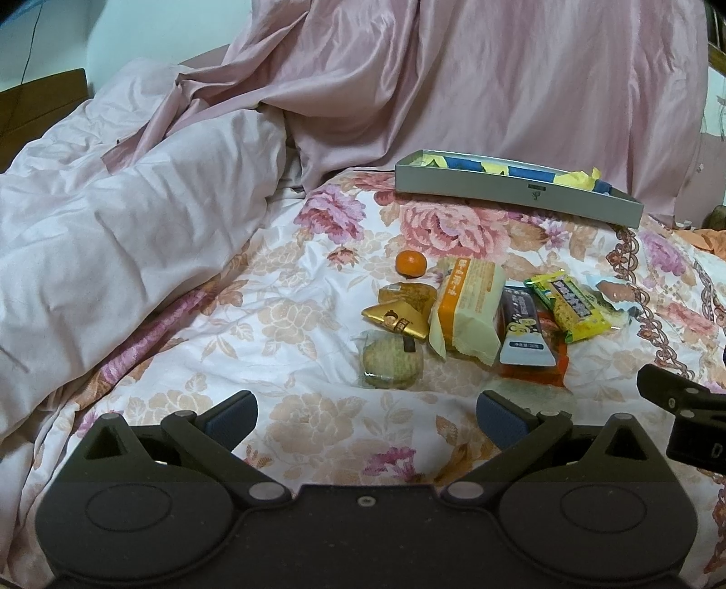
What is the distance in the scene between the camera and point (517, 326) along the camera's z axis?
0.269 meters

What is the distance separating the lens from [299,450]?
210mm

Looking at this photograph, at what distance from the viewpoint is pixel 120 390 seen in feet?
0.772

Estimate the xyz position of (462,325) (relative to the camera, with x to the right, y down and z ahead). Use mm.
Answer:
(78, 11, 270)

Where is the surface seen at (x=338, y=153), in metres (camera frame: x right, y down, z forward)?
(-0.050, -0.286, 0.564)

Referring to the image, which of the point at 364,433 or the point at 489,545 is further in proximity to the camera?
the point at 364,433

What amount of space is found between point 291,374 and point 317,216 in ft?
0.861

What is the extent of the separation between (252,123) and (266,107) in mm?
43

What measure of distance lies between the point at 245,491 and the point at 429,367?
240 mm

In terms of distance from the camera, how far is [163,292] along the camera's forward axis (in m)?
0.280

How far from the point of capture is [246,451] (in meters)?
0.210

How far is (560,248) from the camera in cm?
40.3

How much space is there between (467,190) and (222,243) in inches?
11.99

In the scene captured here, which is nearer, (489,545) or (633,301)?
(489,545)

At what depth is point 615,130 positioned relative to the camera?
551 mm

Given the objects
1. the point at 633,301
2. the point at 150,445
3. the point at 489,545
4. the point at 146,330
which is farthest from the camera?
the point at 633,301

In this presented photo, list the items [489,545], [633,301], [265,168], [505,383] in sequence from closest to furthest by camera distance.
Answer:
1. [489,545]
2. [505,383]
3. [633,301]
4. [265,168]

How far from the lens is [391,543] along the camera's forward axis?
46mm

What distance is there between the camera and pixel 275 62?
514mm

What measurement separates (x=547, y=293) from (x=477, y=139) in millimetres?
460

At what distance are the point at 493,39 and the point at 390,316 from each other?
671 millimetres

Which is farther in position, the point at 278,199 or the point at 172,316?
the point at 278,199

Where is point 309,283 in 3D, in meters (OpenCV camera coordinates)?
(-0.066, -0.033, 0.389)
